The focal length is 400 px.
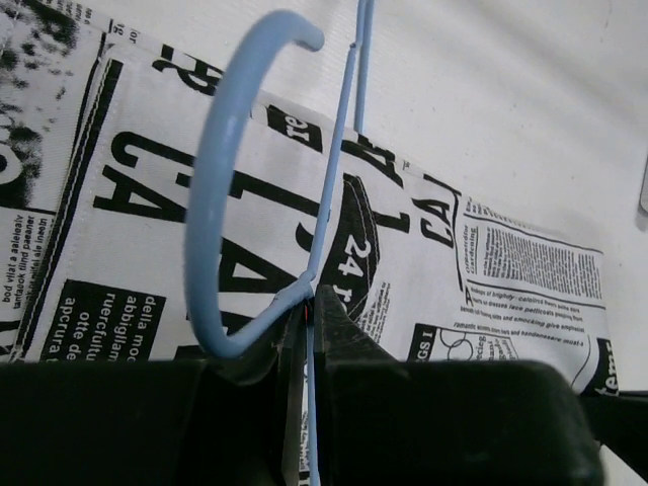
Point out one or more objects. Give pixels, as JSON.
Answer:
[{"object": "hook", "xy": [218, 201]}]

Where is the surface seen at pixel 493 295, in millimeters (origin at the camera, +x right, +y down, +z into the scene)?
(122, 34, 288)

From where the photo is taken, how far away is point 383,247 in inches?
9.16

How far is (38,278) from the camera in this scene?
170 mm

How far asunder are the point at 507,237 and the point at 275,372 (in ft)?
0.937

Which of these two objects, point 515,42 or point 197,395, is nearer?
point 197,395

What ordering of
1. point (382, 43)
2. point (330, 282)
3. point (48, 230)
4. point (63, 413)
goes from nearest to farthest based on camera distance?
point (63, 413), point (48, 230), point (330, 282), point (382, 43)

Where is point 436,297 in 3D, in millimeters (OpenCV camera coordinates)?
(70, 31, 253)

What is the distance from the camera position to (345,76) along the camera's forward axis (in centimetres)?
25.0

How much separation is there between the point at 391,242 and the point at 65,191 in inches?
6.63

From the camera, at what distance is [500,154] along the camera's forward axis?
32.6 centimetres

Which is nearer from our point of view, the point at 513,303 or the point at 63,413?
the point at 63,413

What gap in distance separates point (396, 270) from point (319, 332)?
0.149 meters

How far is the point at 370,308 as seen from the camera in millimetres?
227

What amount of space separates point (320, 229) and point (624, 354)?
1.346ft

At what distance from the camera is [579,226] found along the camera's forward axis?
1.257 ft

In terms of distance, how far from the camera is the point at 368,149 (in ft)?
0.805

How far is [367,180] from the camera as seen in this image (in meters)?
0.235
